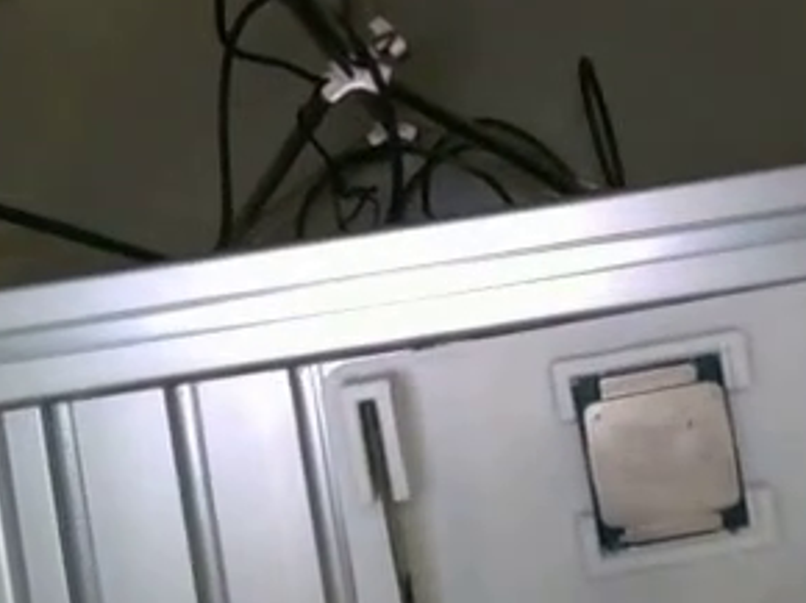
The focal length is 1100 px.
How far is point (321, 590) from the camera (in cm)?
33.6
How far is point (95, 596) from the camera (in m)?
0.34
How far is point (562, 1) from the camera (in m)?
1.20
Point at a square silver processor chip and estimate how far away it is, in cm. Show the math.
Location: (662, 448)
Opposite edges: (646, 369), (675, 536)
Size in the image = √((675 - 646)² + (536 - 369)²) = 169 px
Real size ≈ 4.9 cm
Distance from the camera = focal length · real size / size in the image = 1100 · 4.9 / 169 = 31.9 cm
